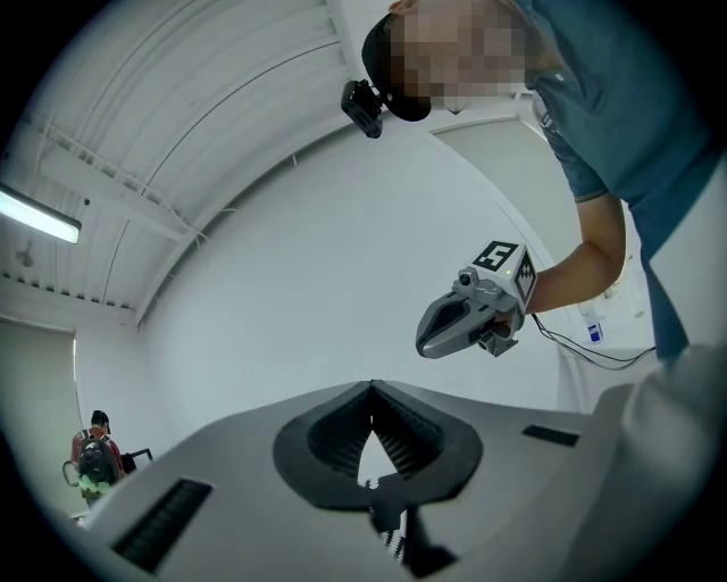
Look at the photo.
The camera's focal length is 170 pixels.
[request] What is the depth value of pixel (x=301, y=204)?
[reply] 1.024m.
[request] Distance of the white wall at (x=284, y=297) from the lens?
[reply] 0.876m.
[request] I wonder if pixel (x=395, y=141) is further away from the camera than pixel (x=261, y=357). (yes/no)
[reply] Yes.
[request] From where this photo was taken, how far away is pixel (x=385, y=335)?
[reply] 0.707m.
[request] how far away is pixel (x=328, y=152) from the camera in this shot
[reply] 1.133m.
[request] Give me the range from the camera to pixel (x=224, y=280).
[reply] 1.054m.
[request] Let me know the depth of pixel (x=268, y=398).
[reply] 0.793m.
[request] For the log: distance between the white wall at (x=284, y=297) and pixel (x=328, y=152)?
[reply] 1.189m.
